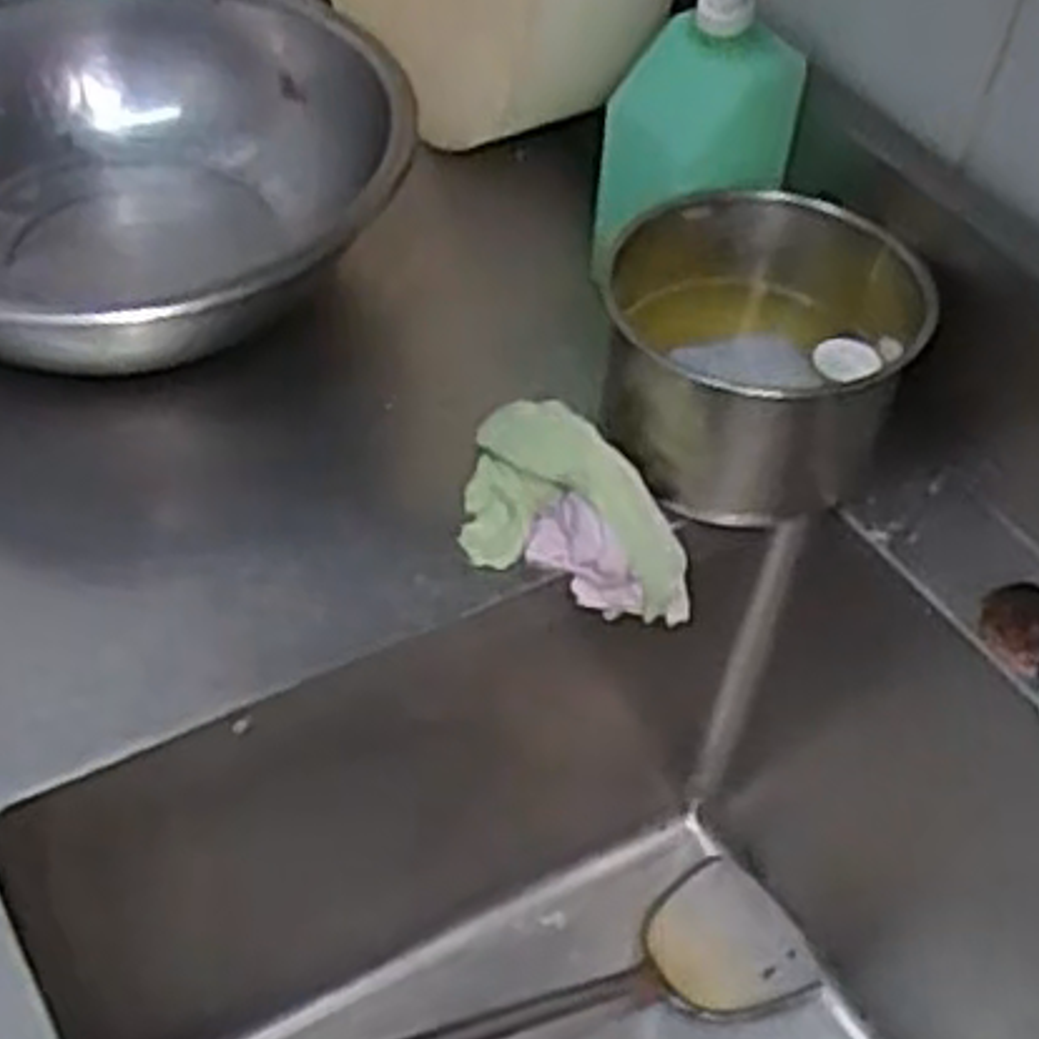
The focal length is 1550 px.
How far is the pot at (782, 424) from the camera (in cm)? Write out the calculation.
Edge pixels: (767, 191), (767, 530)
True span ≈ 19.4 cm
Apparent span = 530 - 191 = 339 px
Distance = focal length × true span / apparent span = 1550 × 19.4 / 339 = 88.7 cm
